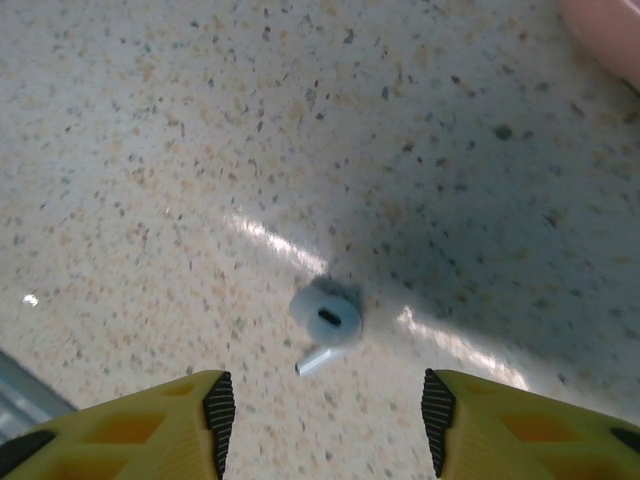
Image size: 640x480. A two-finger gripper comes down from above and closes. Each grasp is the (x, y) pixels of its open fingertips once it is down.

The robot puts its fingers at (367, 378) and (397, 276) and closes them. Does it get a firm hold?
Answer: No

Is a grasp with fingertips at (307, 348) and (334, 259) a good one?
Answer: Yes

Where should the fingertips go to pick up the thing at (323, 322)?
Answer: [[316, 363], [344, 249]]

